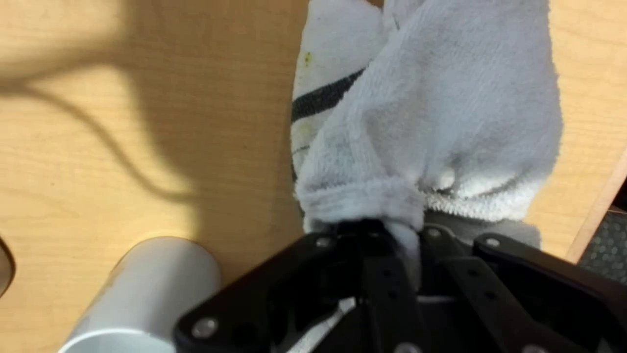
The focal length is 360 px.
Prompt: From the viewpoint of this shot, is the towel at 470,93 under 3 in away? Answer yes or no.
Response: no

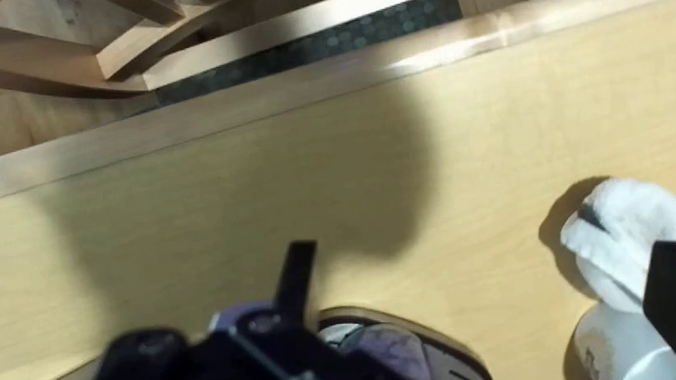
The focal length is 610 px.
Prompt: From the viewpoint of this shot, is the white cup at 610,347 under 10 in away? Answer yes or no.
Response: no

